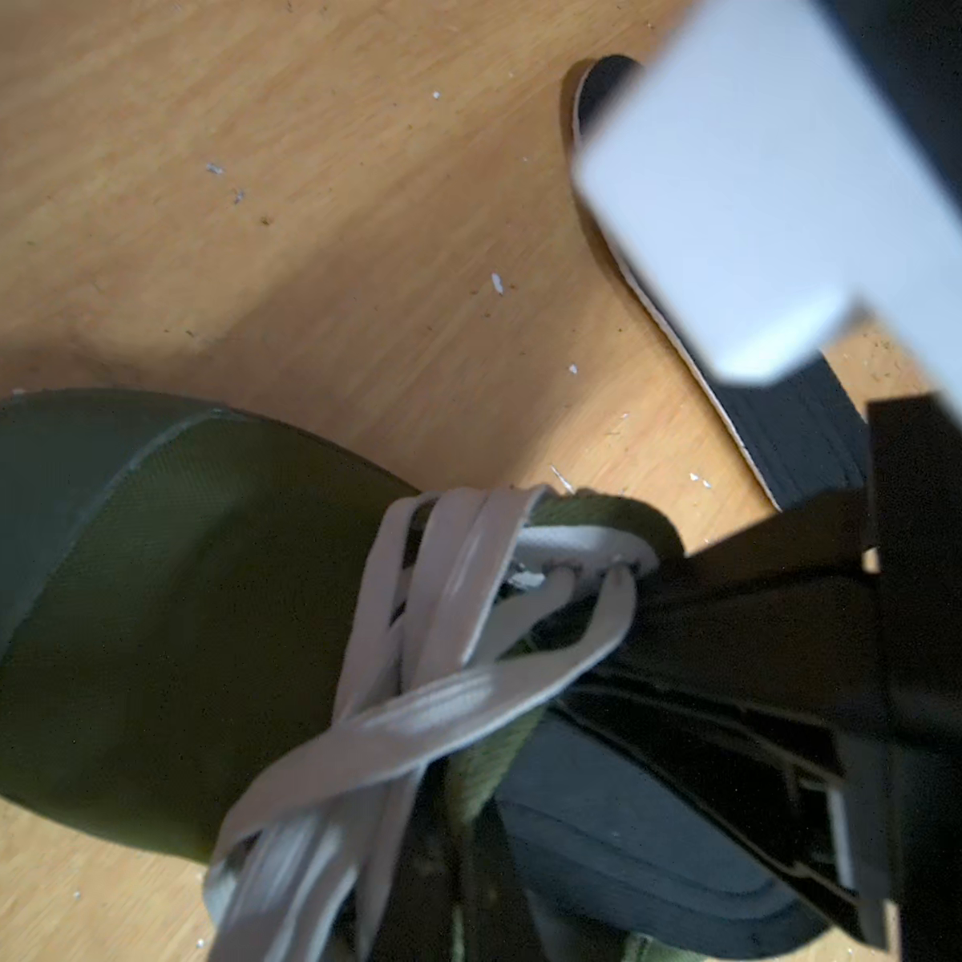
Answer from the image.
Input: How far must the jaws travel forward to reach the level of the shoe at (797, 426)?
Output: Close to 6.9 in.
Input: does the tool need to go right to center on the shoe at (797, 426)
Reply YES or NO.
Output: YES.
